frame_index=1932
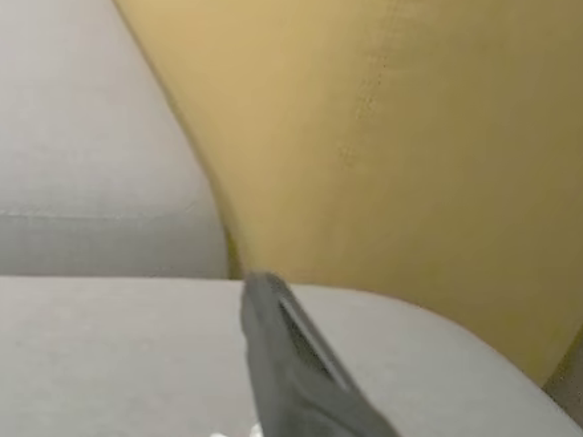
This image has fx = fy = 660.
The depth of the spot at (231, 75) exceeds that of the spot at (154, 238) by 149 mm.
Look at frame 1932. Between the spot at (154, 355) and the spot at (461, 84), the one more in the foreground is the spot at (154, 355).
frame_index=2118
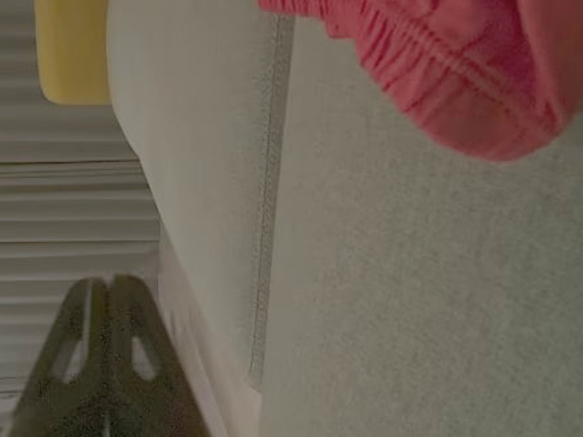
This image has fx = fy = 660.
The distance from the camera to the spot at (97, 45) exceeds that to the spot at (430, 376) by 2477 mm.
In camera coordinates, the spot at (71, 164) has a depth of 3617 mm.
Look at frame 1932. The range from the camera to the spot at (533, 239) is 566 mm.
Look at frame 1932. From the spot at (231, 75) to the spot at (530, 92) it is 274 mm.
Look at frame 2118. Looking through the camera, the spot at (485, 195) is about 213 mm away.
